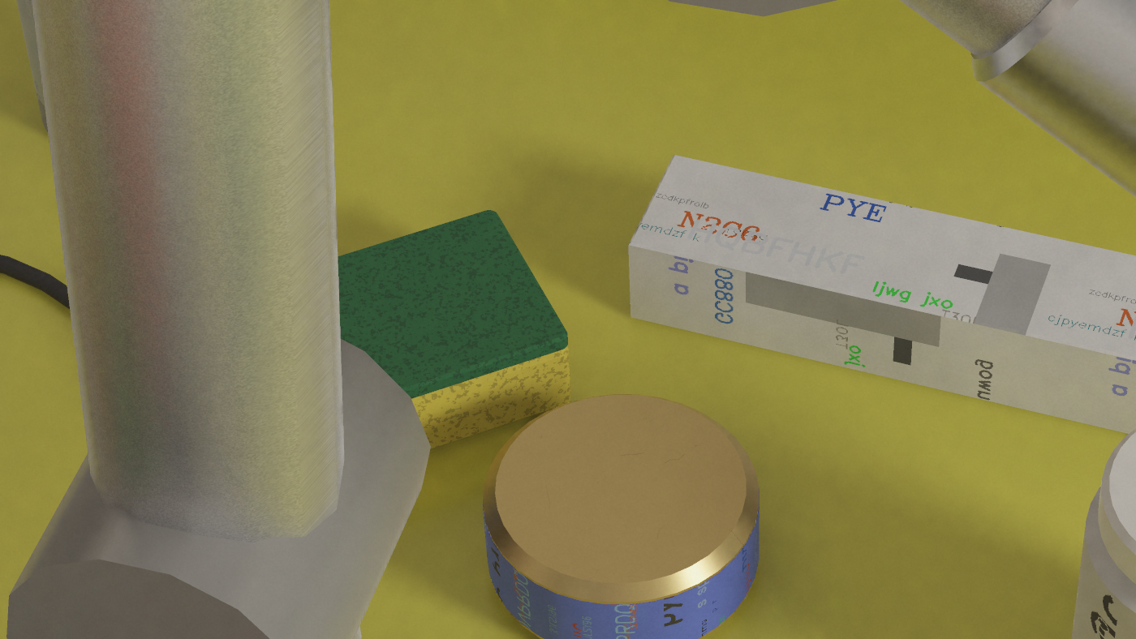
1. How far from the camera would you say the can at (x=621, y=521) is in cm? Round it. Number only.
95
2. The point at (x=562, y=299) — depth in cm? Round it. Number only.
107
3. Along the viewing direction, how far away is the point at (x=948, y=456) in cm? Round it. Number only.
101
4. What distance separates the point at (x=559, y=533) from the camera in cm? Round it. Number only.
95
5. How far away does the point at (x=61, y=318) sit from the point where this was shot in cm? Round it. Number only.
107
